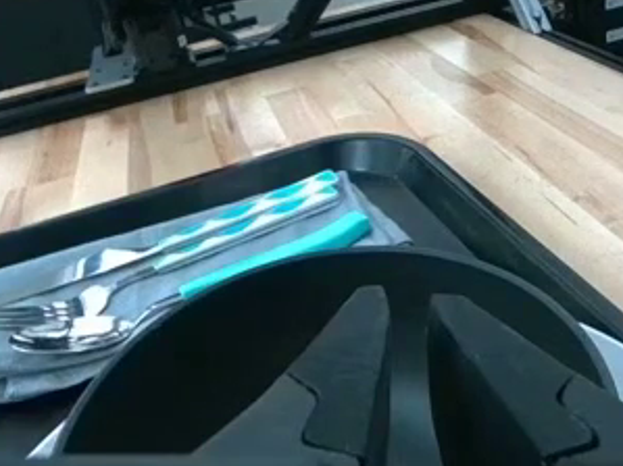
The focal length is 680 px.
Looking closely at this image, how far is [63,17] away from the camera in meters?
2.629

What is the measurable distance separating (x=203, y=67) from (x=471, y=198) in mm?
411

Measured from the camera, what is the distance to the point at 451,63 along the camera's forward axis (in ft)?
2.103

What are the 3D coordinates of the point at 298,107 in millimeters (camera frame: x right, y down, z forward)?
(-11, -116, 616)

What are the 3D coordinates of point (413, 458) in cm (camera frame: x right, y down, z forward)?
(3.6, 7.9, 23.8)

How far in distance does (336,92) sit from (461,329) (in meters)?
0.561

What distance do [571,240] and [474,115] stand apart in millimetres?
195

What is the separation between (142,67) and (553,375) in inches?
27.35

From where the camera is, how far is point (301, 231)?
1.286 feet

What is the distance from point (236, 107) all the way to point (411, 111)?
177 mm

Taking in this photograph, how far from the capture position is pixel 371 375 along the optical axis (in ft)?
0.244

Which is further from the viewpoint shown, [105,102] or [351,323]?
[105,102]

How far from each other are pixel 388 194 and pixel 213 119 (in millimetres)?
244

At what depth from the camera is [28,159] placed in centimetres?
62.5

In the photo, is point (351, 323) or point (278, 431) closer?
point (278, 431)

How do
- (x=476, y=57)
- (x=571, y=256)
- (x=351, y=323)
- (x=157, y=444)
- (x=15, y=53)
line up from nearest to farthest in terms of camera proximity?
1. (x=351, y=323)
2. (x=157, y=444)
3. (x=571, y=256)
4. (x=476, y=57)
5. (x=15, y=53)

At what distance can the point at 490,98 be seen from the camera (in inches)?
21.71

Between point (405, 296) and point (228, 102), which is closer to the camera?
point (405, 296)

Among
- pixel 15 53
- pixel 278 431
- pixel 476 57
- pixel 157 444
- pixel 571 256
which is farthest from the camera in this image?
pixel 15 53

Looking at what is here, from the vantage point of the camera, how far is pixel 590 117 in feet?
1.602

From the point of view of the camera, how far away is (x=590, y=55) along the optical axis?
23.33 inches

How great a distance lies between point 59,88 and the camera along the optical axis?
29.44 inches

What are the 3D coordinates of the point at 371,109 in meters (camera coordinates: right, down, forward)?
(0.053, -0.108, 0.580)
